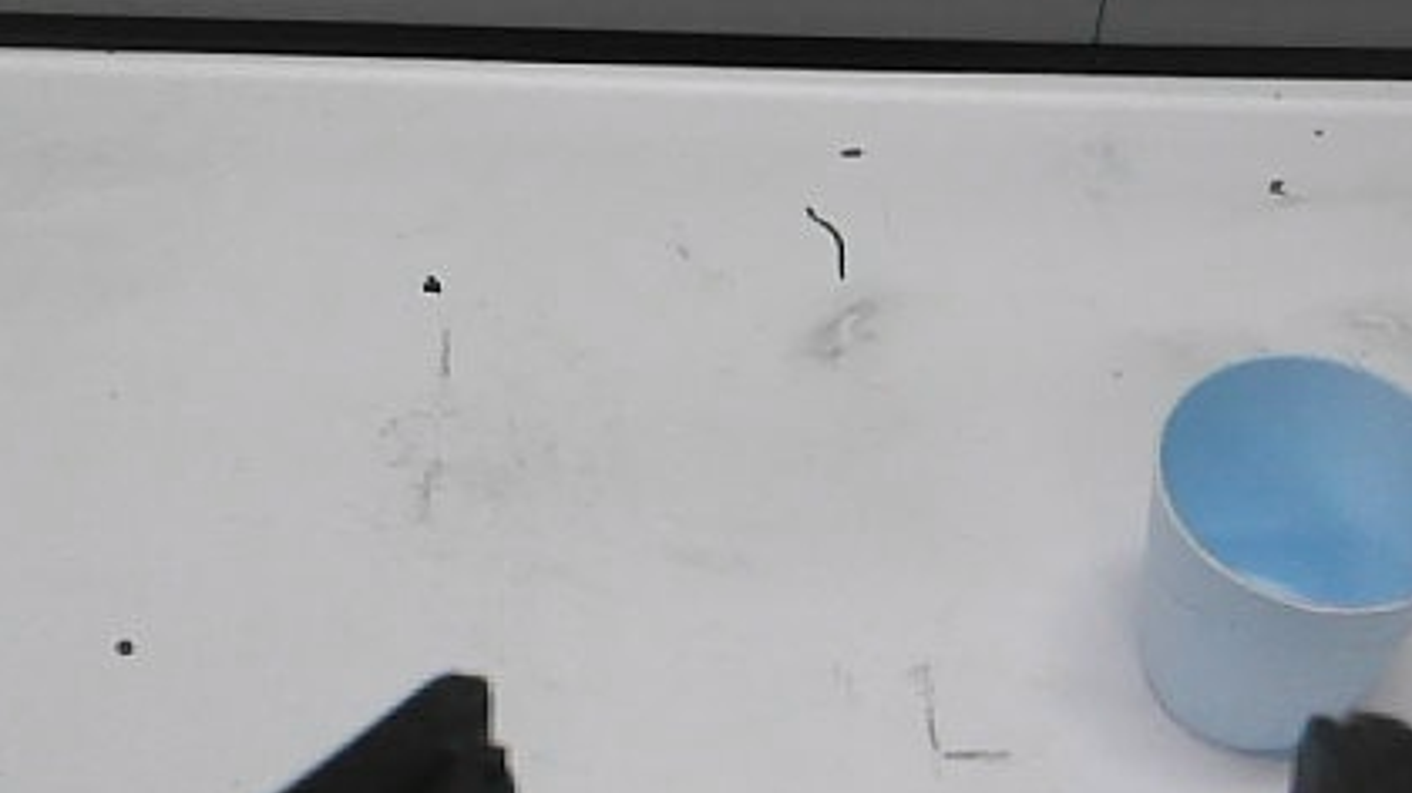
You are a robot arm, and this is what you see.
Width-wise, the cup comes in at 72 millimeters.
